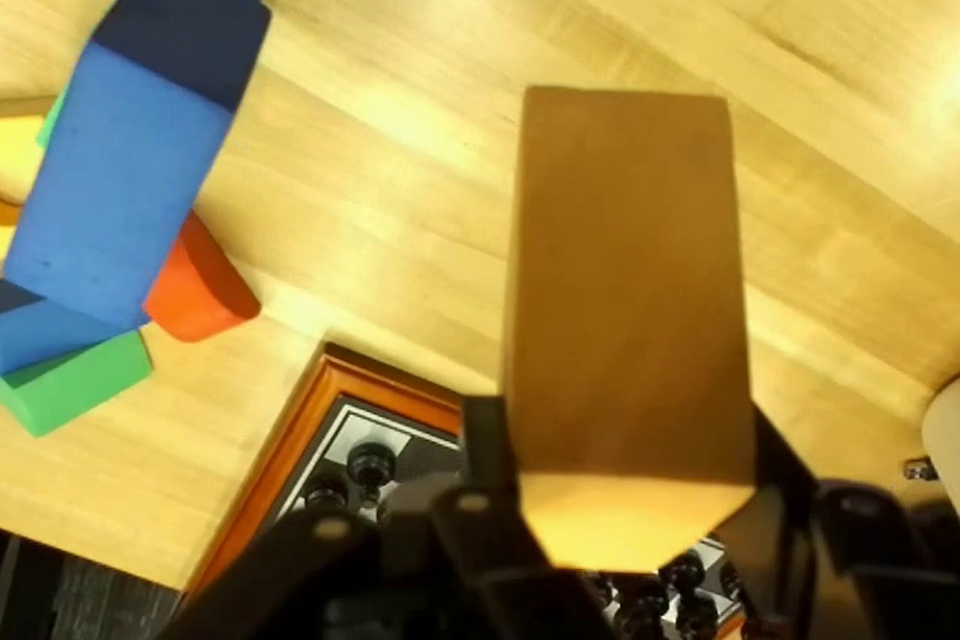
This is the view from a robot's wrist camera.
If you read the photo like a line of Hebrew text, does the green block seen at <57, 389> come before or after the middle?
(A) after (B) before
A
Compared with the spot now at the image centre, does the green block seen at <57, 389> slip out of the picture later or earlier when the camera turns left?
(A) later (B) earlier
A
